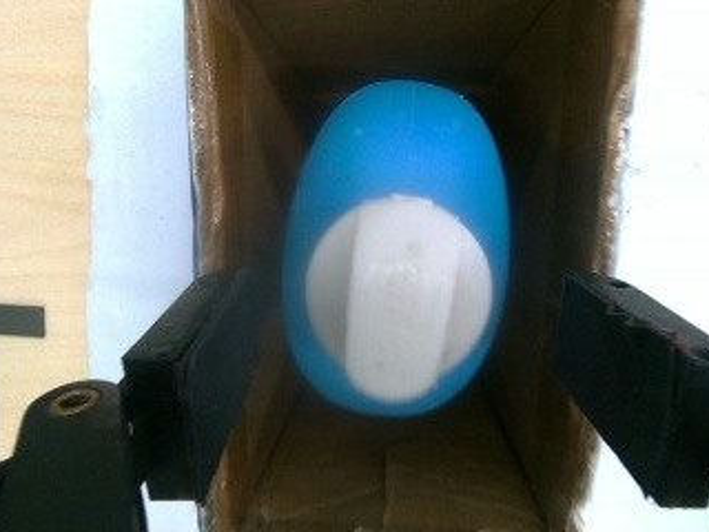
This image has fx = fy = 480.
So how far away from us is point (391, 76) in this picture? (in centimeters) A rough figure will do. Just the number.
22
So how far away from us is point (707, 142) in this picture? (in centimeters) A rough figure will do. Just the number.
26
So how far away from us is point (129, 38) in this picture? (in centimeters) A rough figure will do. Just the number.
28
